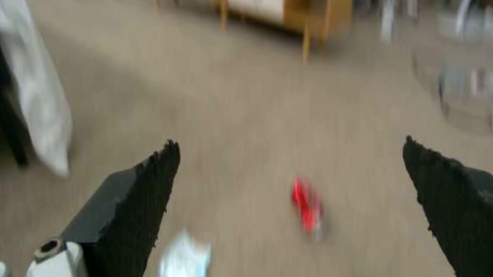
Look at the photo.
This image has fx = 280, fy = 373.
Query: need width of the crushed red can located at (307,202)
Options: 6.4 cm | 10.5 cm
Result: 6.4 cm
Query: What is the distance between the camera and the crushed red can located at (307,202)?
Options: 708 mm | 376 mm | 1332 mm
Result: 708 mm
